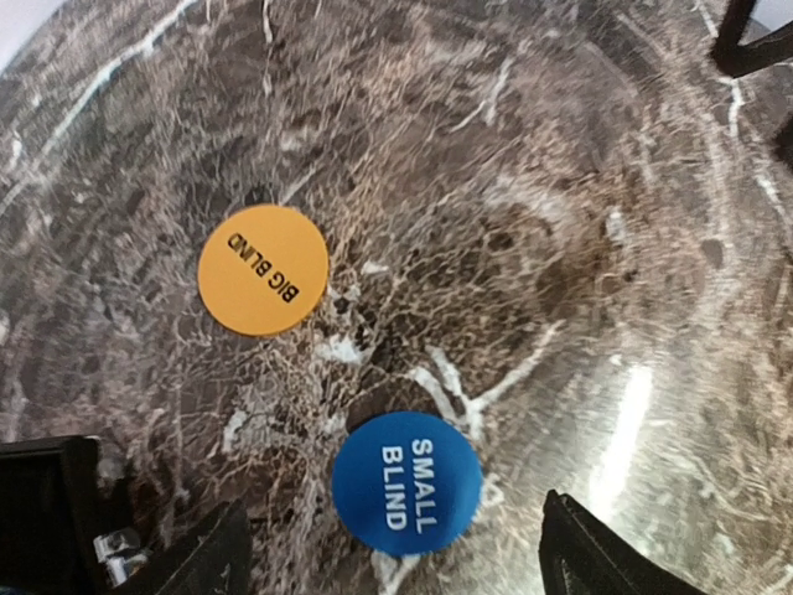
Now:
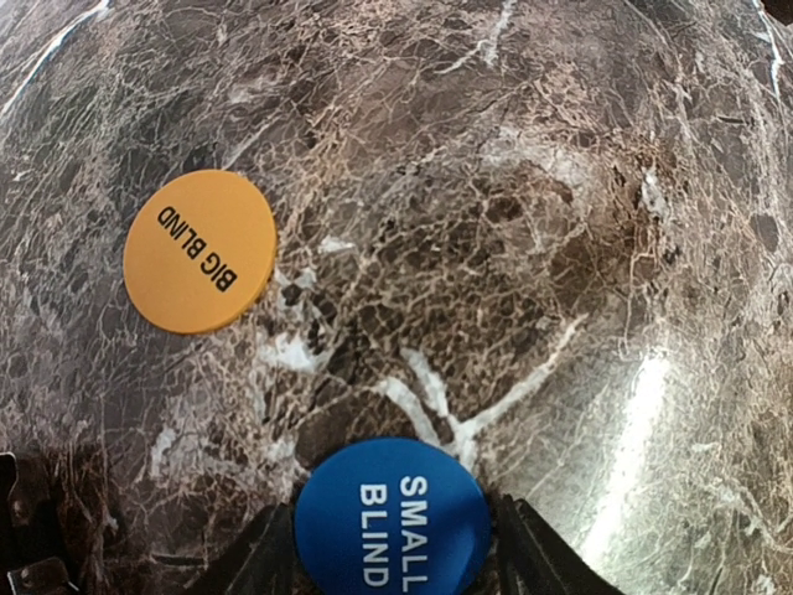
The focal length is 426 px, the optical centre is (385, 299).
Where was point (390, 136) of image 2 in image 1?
[414, 183]
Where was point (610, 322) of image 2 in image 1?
[581, 326]
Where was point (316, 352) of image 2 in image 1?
[362, 349]
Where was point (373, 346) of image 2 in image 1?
[404, 344]
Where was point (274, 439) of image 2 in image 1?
[329, 416]
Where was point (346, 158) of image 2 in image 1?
[379, 199]
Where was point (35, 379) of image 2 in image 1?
[110, 375]
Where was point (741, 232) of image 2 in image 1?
[691, 254]
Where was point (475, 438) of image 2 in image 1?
[481, 411]
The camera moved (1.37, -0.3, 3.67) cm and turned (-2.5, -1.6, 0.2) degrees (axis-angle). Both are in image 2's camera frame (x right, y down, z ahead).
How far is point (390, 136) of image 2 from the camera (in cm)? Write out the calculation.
Same point in image 1: (414, 183)
Lens distortion: small
Corrected for the turn = (414, 183) rotated by (2.5, 1.6, -0.2) degrees = (426, 162)
Disparity in x = 426 - 390 = 36 px
Pixels from centre = 426 - 385 = 41 px
Depth = (focal length * move right - pixels from centre * move ahead) / disparity = (426 * 1.37 - 41 * 3.67) / 36 = (583.62 - 150.47) / 36 = 433.15 / 36 = 12.0 cm
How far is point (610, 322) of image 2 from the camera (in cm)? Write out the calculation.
Same point in image 1: (581, 326)
Lens distortion: too large to triangulate
Depth ~ 10.7 cm
